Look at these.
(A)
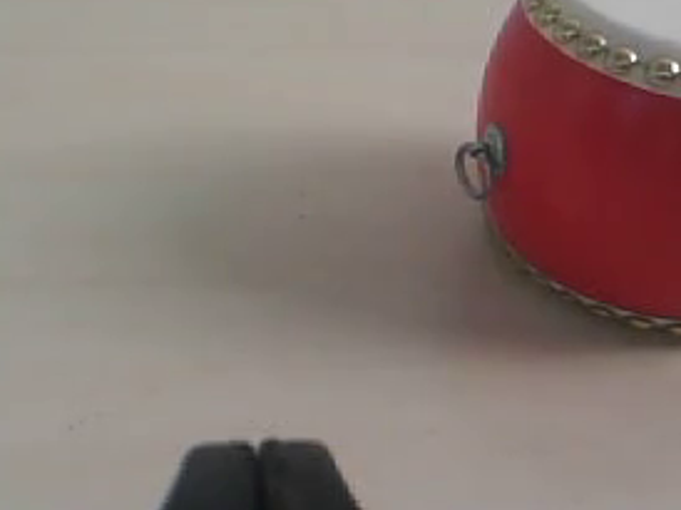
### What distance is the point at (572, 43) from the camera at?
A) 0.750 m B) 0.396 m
B

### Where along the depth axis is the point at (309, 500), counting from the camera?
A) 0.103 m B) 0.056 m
A

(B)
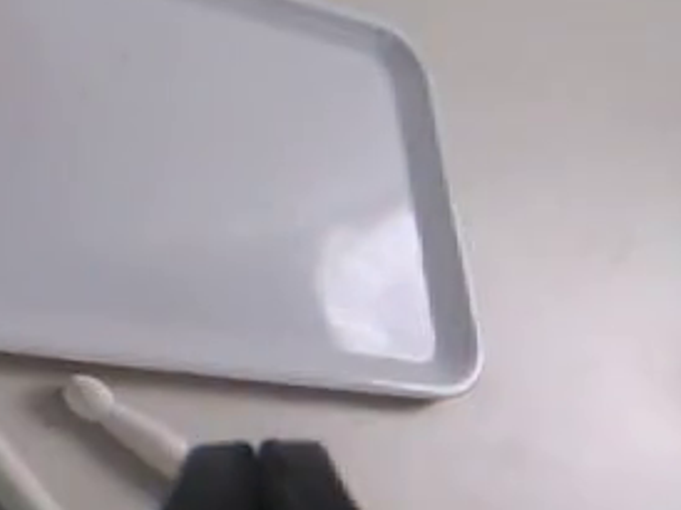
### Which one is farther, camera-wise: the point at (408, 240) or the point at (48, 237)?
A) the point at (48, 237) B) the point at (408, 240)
B

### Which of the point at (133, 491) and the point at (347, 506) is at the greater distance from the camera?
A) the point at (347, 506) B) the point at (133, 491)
B

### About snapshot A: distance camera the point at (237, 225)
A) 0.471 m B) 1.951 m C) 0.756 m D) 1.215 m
A

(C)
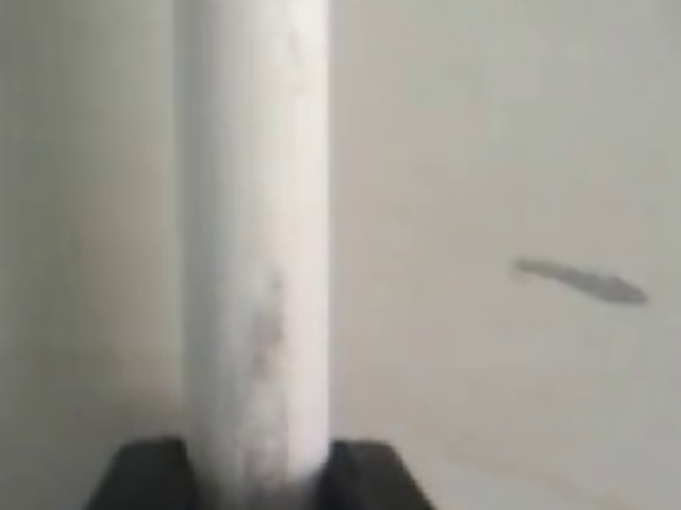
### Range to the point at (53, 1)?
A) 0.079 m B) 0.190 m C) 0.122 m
C

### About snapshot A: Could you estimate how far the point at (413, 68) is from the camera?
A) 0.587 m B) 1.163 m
A

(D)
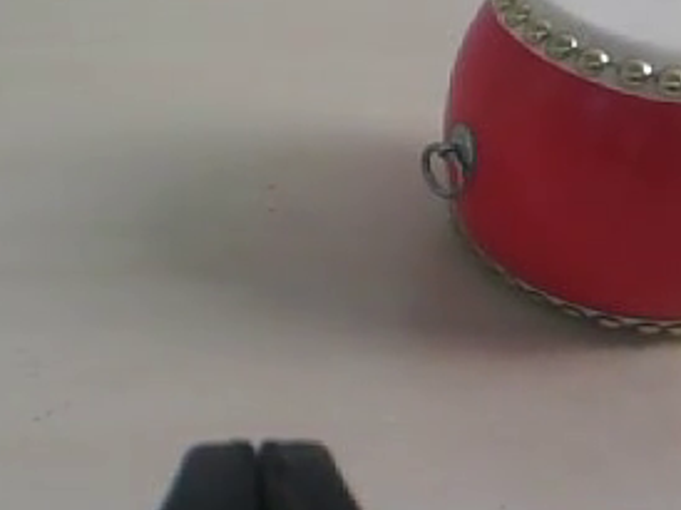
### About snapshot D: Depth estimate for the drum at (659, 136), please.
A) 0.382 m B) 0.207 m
A

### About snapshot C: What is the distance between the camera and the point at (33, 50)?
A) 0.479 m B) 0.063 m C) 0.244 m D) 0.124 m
D

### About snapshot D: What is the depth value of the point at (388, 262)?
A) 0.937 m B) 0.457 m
B

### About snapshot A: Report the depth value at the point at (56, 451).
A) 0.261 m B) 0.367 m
B

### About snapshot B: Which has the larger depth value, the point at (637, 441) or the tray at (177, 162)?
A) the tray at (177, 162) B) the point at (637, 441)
B

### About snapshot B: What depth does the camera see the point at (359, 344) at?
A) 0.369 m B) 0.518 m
B

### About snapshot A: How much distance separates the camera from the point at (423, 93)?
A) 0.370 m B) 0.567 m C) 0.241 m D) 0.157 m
B

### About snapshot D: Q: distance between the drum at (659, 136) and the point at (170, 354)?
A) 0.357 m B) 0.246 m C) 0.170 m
C

